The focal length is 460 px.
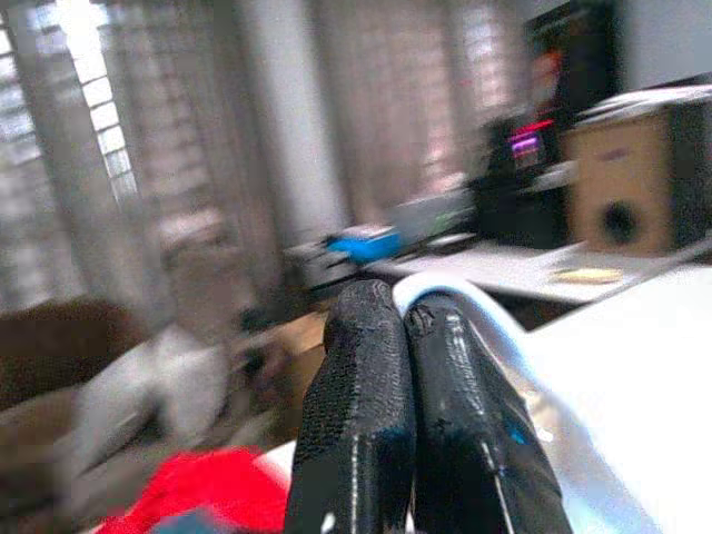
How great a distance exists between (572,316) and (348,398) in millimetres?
864

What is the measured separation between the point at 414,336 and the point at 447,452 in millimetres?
24

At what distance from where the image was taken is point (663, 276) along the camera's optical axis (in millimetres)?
891

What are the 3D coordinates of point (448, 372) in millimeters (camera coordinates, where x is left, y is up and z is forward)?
(-13, -15, 67)

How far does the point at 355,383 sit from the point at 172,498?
465 mm

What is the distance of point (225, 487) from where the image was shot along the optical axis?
1.475 ft

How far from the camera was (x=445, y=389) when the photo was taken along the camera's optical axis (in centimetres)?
6.4

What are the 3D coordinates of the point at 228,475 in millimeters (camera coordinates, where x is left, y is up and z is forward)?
(136, -214, 466)

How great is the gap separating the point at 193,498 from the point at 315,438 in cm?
45.4

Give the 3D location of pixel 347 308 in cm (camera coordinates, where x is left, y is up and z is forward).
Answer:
(0.2, -0.7, 8.2)

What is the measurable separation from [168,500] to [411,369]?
462 mm

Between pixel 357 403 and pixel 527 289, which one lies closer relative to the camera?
pixel 357 403

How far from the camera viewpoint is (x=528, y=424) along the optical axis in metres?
0.064

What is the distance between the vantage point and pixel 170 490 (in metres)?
0.450

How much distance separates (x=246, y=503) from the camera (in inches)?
16.72

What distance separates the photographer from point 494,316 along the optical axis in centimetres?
10.2

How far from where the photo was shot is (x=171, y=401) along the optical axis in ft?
3.453

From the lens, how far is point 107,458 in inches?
38.87

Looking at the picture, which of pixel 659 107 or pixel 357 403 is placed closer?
pixel 357 403

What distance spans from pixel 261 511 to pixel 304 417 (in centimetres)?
41.2
